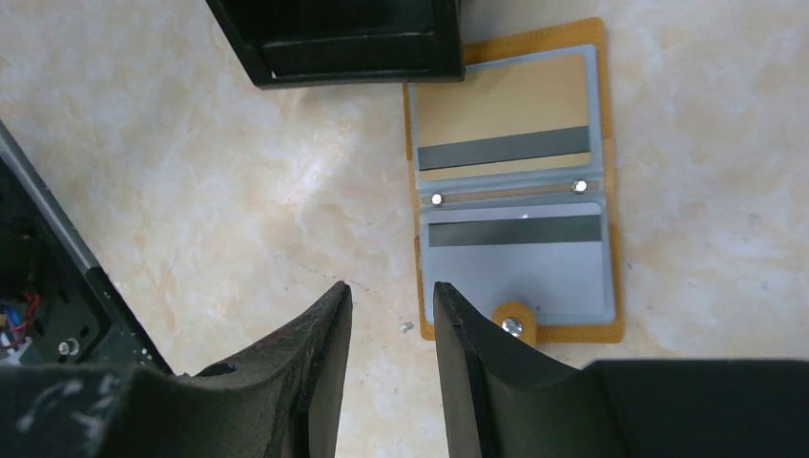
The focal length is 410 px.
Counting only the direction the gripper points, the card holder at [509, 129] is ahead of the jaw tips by 9.2 cm.
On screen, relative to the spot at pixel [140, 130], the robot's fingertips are lower.
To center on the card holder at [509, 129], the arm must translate right.
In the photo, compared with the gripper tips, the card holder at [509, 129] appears higher.
